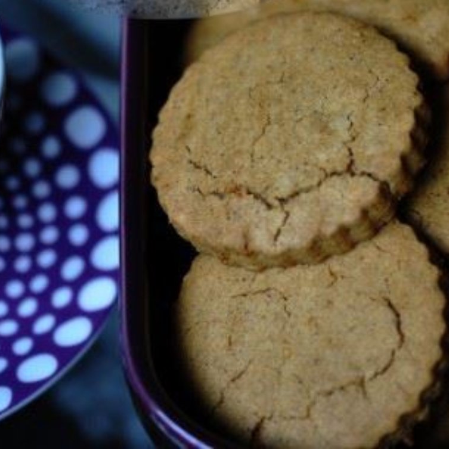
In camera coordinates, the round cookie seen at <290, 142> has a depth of 35.3 cm.
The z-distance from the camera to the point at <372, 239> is 34.9 cm.
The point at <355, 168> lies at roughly 34.6 cm from the camera.
